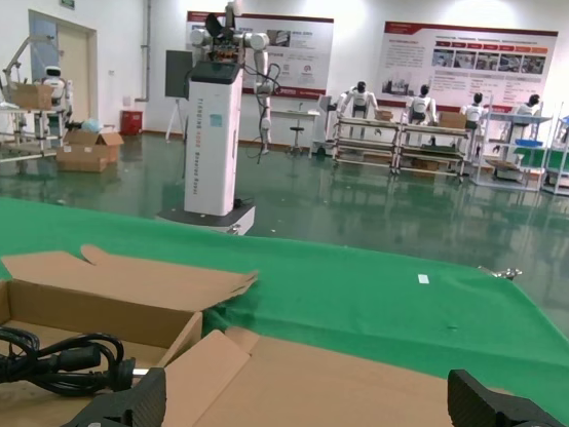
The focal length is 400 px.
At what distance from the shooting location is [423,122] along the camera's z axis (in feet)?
19.33

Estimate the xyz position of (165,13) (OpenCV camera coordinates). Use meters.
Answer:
(-2.012, -3.391, 6.729)

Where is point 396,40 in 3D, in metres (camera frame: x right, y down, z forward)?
(1.741, -2.680, 6.221)

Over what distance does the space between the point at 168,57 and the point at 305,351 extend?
6985mm

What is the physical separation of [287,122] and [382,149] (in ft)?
5.41

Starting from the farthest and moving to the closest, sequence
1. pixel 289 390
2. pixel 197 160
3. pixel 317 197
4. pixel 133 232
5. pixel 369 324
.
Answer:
pixel 317 197, pixel 197 160, pixel 133 232, pixel 369 324, pixel 289 390

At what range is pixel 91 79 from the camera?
20.440ft

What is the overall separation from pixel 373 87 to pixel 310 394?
21.645 feet

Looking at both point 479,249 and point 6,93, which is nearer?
point 479,249

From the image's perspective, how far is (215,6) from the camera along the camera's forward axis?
6.55m

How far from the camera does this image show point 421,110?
583.7 centimetres

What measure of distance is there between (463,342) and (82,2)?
694.5 centimetres

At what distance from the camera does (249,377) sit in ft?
1.31

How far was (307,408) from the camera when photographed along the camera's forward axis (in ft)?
1.21

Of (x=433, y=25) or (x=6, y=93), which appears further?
(x=433, y=25)

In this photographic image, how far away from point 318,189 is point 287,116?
95.24 inches

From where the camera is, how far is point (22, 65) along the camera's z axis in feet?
16.70

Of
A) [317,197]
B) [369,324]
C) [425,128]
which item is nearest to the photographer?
[369,324]

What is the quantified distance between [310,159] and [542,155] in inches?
124.78

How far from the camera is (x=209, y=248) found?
0.76 metres

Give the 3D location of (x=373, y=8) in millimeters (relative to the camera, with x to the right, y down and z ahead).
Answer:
(1371, -3164, 6186)

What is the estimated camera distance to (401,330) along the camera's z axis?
53.7cm

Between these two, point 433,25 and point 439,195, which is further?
point 433,25
